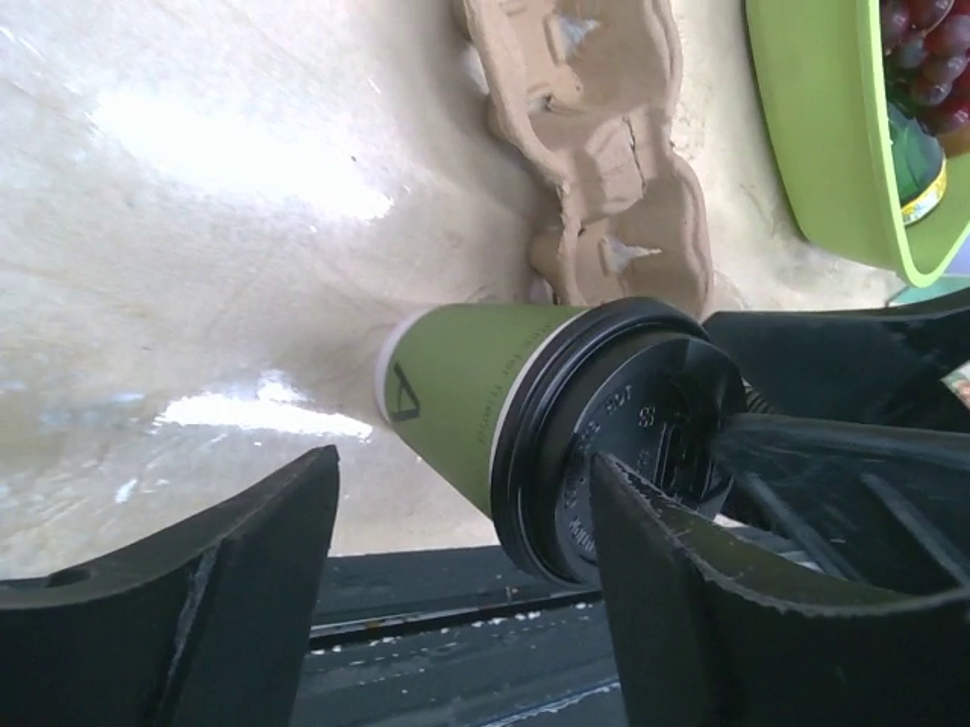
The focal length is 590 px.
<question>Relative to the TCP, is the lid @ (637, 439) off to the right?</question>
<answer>yes</answer>
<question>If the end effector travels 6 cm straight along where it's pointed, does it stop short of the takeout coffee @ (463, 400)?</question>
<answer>no</answer>
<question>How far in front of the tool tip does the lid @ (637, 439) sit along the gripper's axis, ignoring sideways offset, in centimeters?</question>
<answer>1.6</answer>
